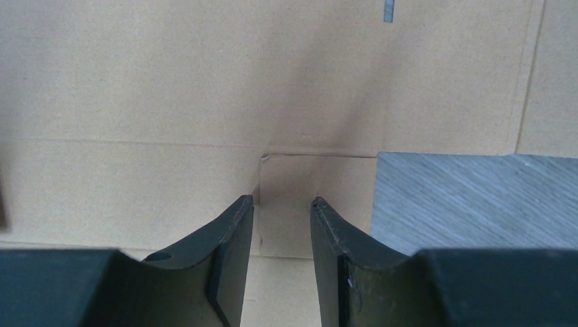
(1) Pixel (480, 200) is how far from the camera?
Solution: About 14.7 centimeters.
(2) Compare pixel (224, 119) with pixel (227, 279): which one is closer to the camera?
Solution: Pixel (227, 279).
(3) how far pixel (227, 279) from pixel (491, 22)
Solution: About 15.2 centimeters.
(4) What distance is pixel (105, 48) from the camera at?
Solution: About 14.0 centimeters.
(5) Straight-line distance, pixel (105, 48) to pixel (202, 31)?
Solution: About 4.8 centimeters.
